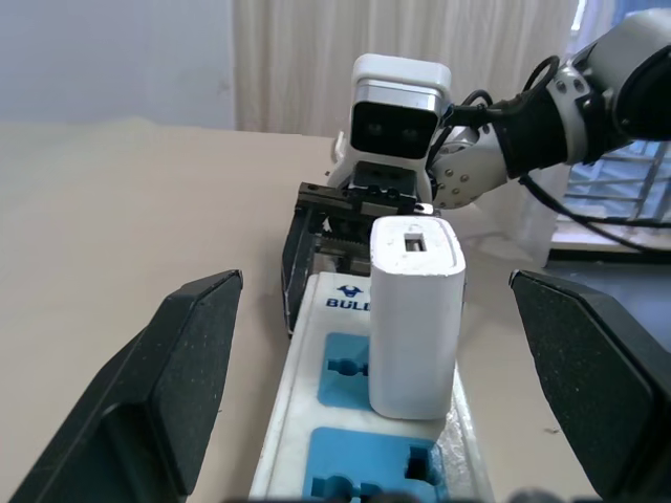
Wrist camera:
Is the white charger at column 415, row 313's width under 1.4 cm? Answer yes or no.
no

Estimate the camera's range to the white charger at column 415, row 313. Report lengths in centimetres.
around 11.1 cm

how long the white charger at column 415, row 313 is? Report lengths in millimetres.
around 63 mm

